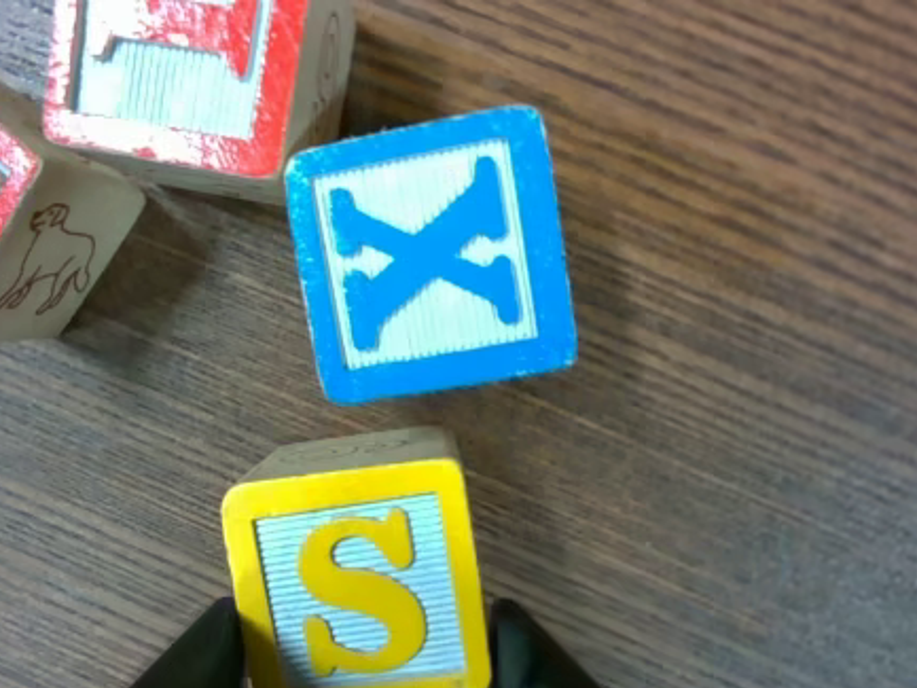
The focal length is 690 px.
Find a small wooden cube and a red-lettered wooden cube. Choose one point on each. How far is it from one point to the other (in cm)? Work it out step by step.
Small wooden cube: at (424, 202), depth ≈ 7.8 cm
Red-lettered wooden cube: at (198, 83), depth ≈ 7.9 cm
Difference across the image ≈ 2.9 cm
Depth difference = 7.9 - 7.8 = 0.1 cm
Straight-line distance = √(difference across the image² + depth difference²) = √(2.9² + 0.1²) = 2.9 cm
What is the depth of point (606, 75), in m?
0.102
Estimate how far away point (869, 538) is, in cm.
10.6
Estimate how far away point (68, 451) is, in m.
0.119
